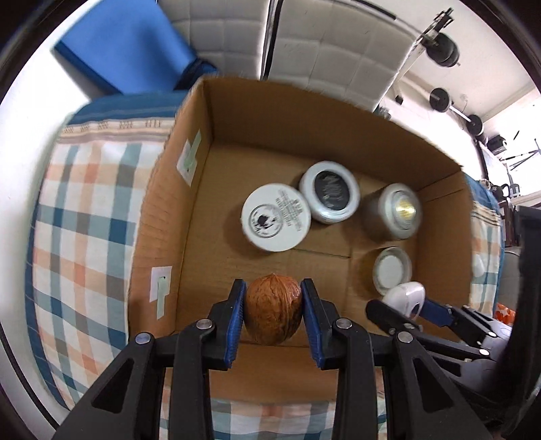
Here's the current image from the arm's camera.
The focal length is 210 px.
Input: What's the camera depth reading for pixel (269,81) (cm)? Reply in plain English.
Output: Pixel (269,81) is at a depth of 14.8 cm.
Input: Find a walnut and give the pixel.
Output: (273,309)
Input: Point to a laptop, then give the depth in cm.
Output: I can't tell, because I don't see any laptop.
